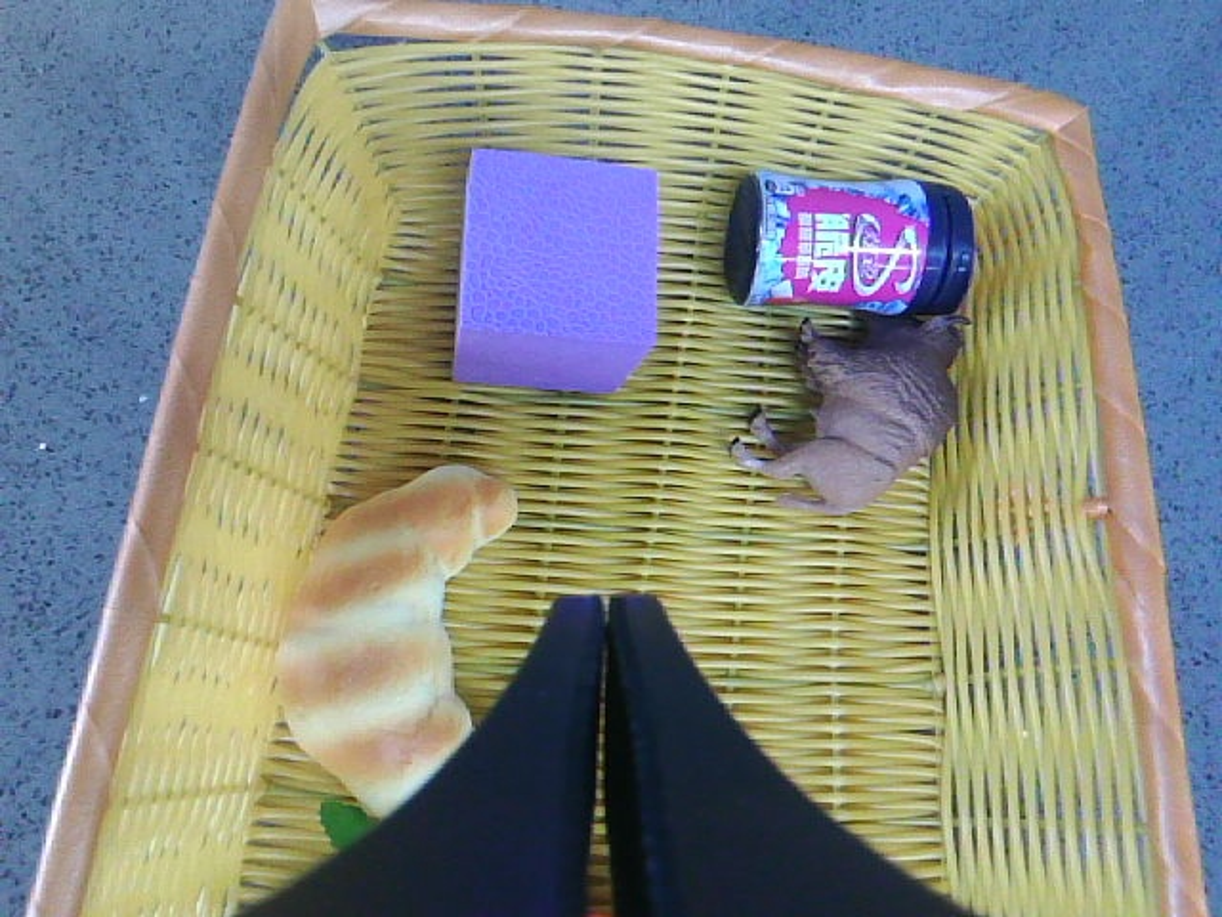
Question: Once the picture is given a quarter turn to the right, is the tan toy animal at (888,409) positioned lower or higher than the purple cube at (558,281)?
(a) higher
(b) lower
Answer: (b) lower

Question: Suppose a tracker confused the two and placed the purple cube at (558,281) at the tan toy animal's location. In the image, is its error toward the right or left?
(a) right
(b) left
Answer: (a) right

